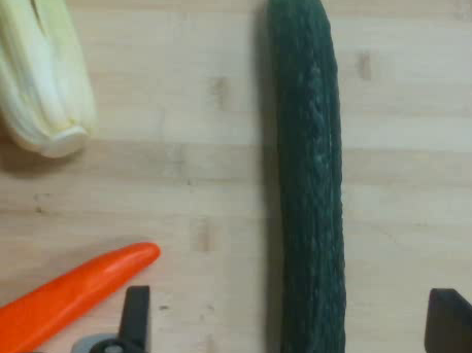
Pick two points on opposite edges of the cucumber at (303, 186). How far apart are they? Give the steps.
Actual span: about 3.4 cm
Edge pixels: (280, 187), (340, 185)
Apparent span = sqrt((340 - 280)^2 + (187 - 185)^2) = 60 px
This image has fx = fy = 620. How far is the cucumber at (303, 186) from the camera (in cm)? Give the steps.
Distance from the camera = focal length * actual span / apparent span = 620 * 3.4 / 60 = 35.1 cm
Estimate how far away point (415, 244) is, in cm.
38.8
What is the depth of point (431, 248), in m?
0.387
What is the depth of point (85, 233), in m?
0.383
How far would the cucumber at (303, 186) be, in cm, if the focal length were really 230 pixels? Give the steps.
Distance from the camera = focal length * actual span / apparent span = 230 * 3.4 / 60 = 13.0 cm
